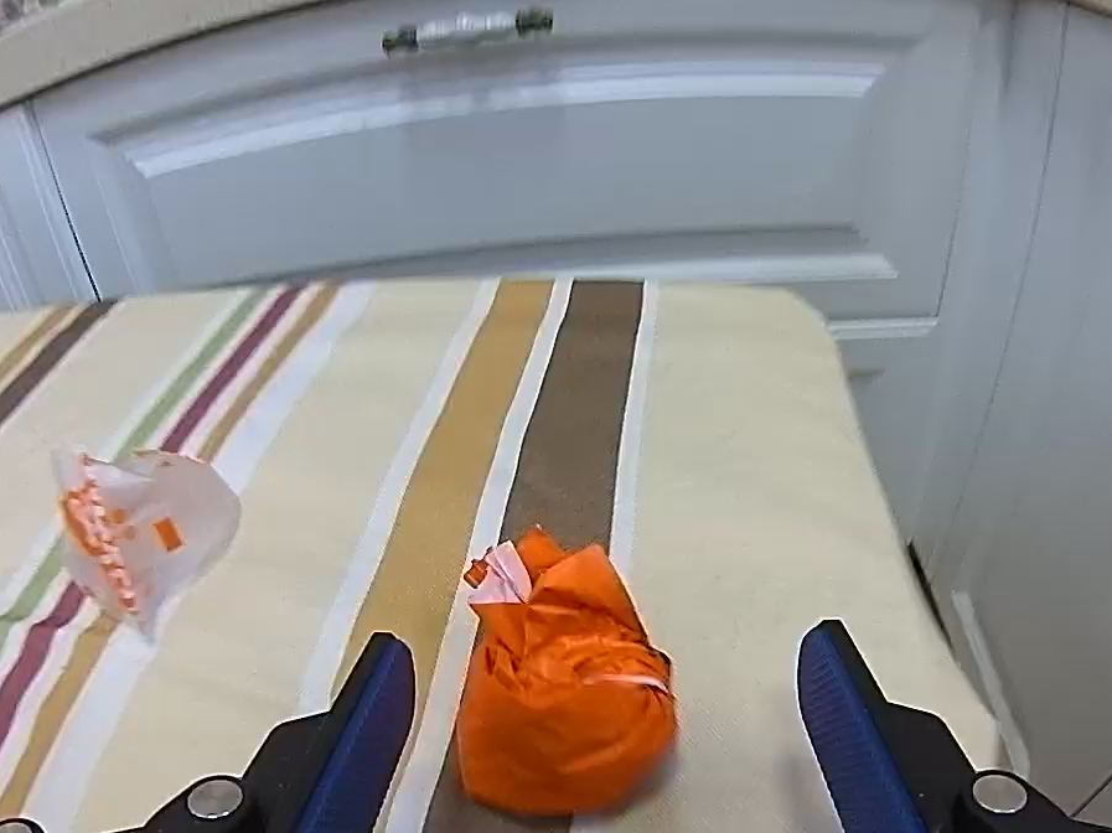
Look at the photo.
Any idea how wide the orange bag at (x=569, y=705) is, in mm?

38mm

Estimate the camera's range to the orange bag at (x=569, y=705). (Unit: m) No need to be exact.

0.13m

